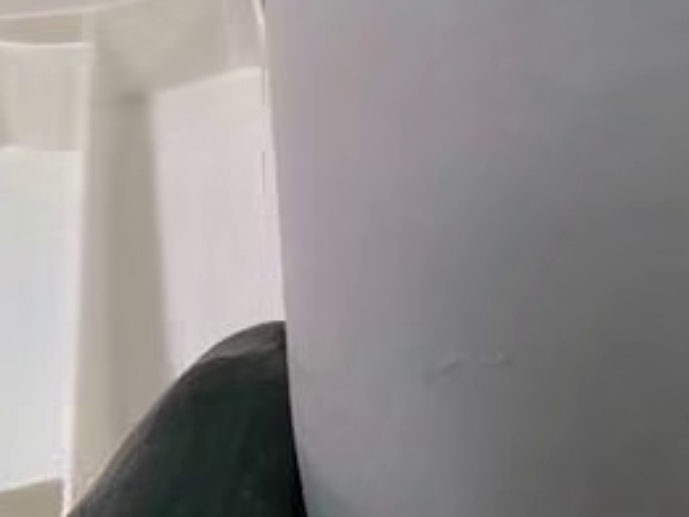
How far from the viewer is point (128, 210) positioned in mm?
270

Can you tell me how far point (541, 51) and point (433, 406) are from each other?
2.0cm

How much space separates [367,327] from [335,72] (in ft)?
0.045

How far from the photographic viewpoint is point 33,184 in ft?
0.995

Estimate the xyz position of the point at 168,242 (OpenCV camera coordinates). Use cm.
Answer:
(-4.1, -0.4, 25.7)

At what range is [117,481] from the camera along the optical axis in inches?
2.68

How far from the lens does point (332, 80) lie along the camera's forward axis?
5.6 centimetres

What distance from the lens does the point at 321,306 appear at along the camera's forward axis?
0.060 meters

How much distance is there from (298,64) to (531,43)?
14 mm

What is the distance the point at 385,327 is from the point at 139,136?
0.850 feet

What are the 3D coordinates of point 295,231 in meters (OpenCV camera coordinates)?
(-0.003, -0.002, 0.061)

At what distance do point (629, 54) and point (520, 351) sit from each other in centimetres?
1.6

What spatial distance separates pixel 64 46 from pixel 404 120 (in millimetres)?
288

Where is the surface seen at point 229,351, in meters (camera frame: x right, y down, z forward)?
(-0.008, 0.007, 0.079)

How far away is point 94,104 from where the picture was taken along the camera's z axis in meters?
0.306

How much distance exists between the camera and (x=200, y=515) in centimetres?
6.3

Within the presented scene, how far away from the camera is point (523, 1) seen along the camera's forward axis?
0.161 feet

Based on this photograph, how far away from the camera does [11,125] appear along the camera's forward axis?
32.0cm
